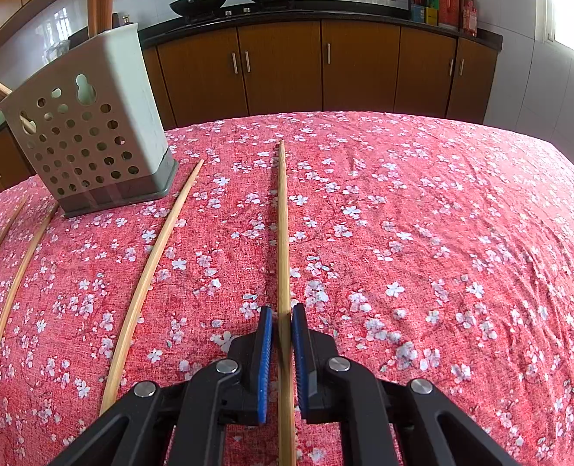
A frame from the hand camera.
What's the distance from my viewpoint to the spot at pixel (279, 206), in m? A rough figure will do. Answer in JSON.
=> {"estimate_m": 0.18}
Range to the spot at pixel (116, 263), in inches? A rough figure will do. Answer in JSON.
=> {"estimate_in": 6}
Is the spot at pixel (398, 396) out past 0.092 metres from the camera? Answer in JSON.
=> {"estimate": false}
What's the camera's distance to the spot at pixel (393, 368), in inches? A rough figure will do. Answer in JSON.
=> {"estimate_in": 4}
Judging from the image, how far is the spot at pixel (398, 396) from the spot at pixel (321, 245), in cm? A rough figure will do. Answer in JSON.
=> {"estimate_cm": 10}
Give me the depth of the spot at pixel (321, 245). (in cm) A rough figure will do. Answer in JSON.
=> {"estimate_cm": 16}
